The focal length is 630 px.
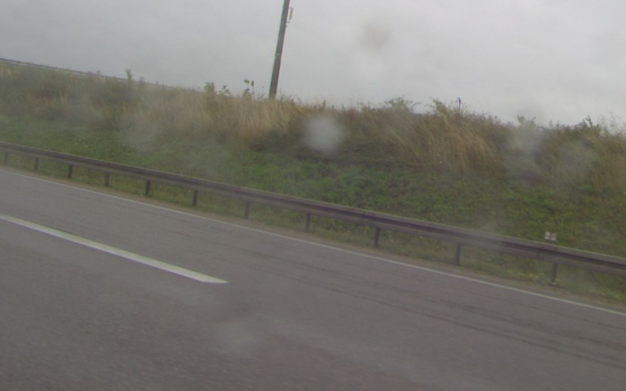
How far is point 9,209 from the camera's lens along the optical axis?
1142 centimetres

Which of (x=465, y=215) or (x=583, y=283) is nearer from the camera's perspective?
(x=583, y=283)

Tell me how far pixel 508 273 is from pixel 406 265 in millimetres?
2272

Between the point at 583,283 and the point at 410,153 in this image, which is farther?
the point at 410,153

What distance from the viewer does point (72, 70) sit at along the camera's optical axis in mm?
42573

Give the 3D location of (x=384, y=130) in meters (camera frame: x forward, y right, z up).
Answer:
(20.05, 2.33, 2.02)

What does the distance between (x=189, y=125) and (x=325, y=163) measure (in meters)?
7.77

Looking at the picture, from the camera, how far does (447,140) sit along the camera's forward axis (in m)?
18.5

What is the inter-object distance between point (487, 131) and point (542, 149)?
7.57ft

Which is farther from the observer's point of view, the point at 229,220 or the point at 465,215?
the point at 465,215

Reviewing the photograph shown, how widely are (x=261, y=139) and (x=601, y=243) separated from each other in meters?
12.6

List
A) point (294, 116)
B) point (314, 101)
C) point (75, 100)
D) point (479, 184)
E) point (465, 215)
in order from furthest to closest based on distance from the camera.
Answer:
point (75, 100) → point (314, 101) → point (294, 116) → point (479, 184) → point (465, 215)

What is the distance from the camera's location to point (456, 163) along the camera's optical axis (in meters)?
17.7

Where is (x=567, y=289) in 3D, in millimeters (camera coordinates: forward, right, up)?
(10725, 4509, -1617)

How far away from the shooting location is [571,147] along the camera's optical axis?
16.4 meters

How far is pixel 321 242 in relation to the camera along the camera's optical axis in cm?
1203

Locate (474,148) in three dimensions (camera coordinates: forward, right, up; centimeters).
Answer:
(1775, 470, 132)

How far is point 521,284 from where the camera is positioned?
33.5ft

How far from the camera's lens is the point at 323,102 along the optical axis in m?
22.4

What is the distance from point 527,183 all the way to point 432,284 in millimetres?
8402

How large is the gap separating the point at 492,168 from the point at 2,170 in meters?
13.9

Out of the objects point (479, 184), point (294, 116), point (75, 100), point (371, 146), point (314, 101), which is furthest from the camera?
point (75, 100)

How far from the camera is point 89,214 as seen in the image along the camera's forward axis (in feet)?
38.4
